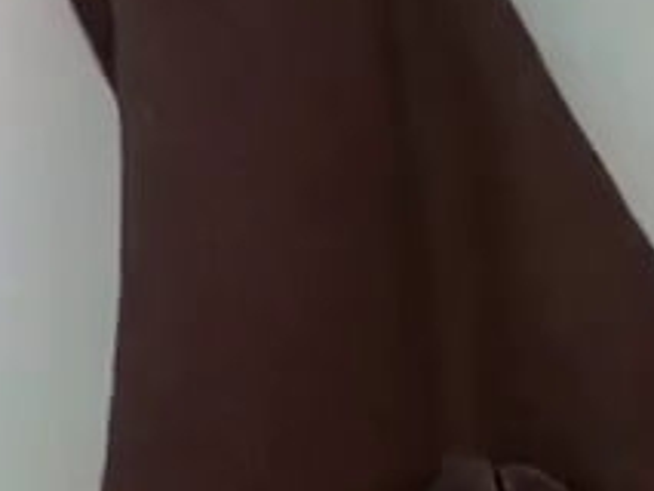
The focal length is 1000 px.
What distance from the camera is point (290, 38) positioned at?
0.494 feet

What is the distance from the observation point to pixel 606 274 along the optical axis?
5.00 inches

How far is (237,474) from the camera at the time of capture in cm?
12.9

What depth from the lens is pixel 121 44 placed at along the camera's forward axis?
0.16 meters

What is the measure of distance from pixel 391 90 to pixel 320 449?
53mm

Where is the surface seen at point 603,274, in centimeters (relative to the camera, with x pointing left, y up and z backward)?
(-3.6, -0.4, -12.7)

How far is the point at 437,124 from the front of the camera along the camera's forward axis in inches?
5.58

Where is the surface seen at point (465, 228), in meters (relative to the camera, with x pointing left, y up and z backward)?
(-0.019, 0.002, -0.135)

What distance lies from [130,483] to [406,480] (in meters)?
0.04

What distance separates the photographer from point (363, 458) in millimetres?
124

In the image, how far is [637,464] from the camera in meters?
0.12

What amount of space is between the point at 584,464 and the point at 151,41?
0.09m

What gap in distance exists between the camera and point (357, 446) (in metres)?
0.12

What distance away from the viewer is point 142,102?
0.513ft

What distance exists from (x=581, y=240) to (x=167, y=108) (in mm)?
65

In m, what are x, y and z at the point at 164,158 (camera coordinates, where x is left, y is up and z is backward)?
(0.024, 0.013, -0.151)

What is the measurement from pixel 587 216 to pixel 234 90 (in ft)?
0.18
